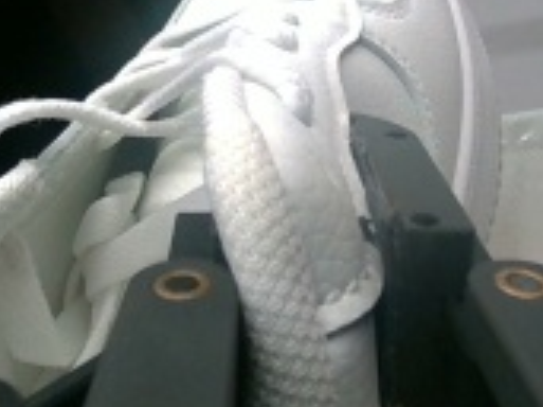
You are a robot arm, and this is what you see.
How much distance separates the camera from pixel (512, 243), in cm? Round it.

30 cm

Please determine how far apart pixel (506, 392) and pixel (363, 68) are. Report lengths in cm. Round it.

8 cm

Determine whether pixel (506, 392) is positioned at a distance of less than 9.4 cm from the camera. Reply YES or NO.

YES

